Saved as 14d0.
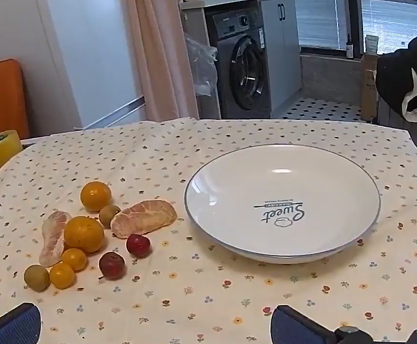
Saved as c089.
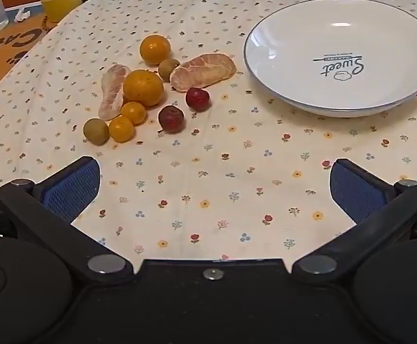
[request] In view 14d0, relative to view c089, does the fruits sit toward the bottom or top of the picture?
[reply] bottom
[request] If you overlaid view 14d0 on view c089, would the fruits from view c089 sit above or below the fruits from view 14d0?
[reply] above
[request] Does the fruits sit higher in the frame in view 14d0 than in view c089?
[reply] no
